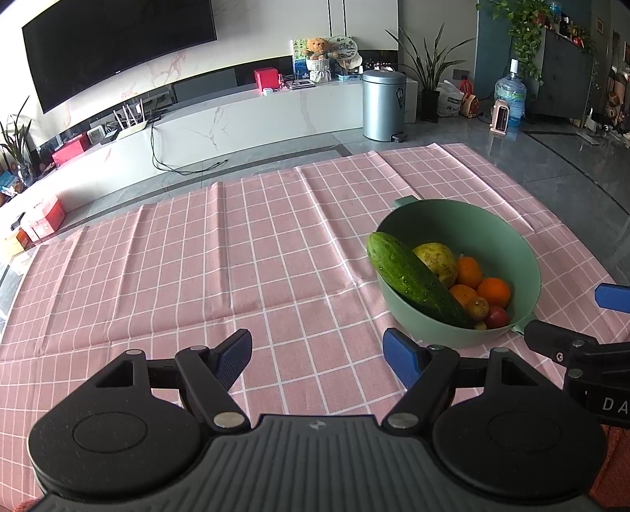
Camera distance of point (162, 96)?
Approx. 1430 millimetres.

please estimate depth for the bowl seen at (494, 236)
Approx. 328 millimetres.

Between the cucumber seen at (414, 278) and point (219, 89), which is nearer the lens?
The cucumber seen at (414, 278).

